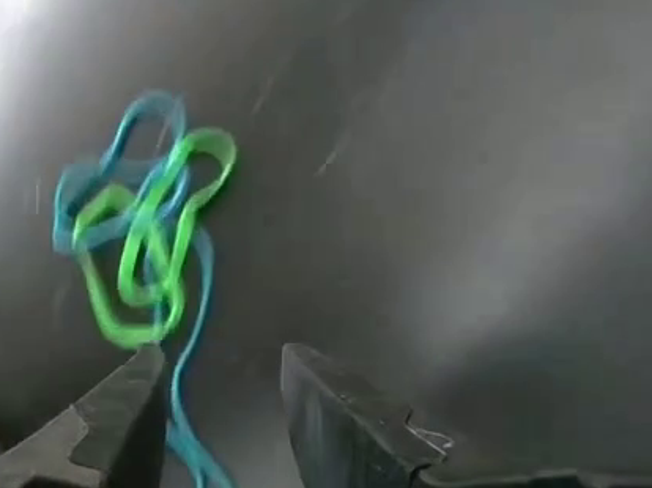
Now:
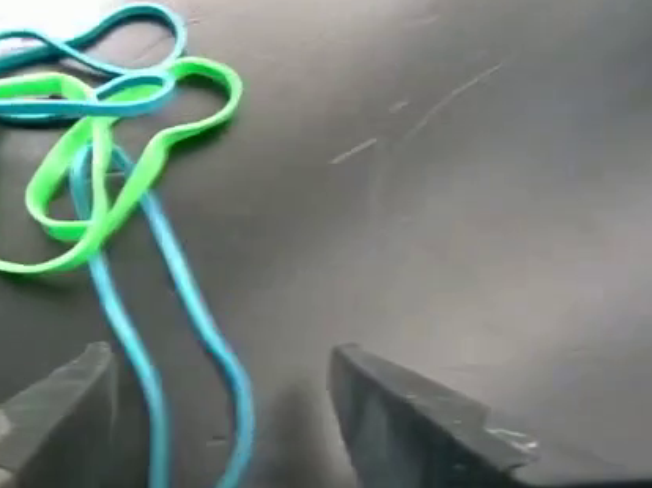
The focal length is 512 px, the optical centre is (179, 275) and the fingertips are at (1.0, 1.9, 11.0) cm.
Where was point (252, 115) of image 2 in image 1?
[250, 156]
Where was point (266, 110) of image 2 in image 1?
[258, 147]
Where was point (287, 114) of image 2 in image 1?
[273, 145]
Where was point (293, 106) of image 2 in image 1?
[273, 137]
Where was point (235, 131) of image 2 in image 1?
[241, 175]
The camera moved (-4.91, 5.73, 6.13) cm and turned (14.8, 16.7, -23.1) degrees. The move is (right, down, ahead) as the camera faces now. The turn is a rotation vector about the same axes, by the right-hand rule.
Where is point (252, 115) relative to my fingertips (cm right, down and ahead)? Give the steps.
Same point in image 1: (250, 156)
Lens distortion: small
Corrected for the turn = (250, 156) rotated by (-14.8, -16.7, 23.1) degrees = (117, 295)
Disparity in y = 295 - 115 = 180 px
Pixels from centre = 295 - 275 = 20 px
Depth = (focal length * move down - pixels from centre * move ahead) / disparity = (512 * 5.73 - 20 * 6.13) / 180 = (2933.76 - 122.6) / 180 = 2811.16 / 180 = 15.6 cm
Right of the camera = (x - centre x) * depth / focal length = (252 - 179) * 15.6 / 512 = 2.2 cm
Down from the camera = (y - centre y) * depth / focal length = (115 - 275) * 15.6 / 512 = -4.9 cm
From the fingertips = (right, down, depth) - fingertips = (2.2, -4.9, 15.6) - (1.0, 1.9, 11.0) = (1.2, -6.8, 4.6) cm
Between the fingers? no
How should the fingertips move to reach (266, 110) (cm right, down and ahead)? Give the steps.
Same point in image 1: (258, 147)
Lens distortion: small
Corrected for the turn = (258, 147) rotated by (-14.8, -16.7, 23.1) degrees = (127, 290)
Disparity in y = 290 - 110 = 180 px
Pixels from centre = 290 - 275 = 15 px
Depth = (focal length * move down - pixels from centre * move ahead) / disparity = (512 * 5.73 - 15 * 6.13) / 180 = (2933.76 - 91.95) / 180 = 2841.81 / 180 = 15.8 cm
Right of the camera = (x - centre x) * depth / focal length = (266 - 179) * 15.8 / 512 = 2.7 cm
Down from the camera = (y - centre y) * depth / focal length = (110 - 275) * 15.8 / 512 = -5.1 cm
From the fingertips = (right, down, depth) - fingertips = (2.7, -5.1, 15.8) - (1.0, 1.9, 11.0) = (1.7, -7.0, 4.8) cm
Between the fingers? no
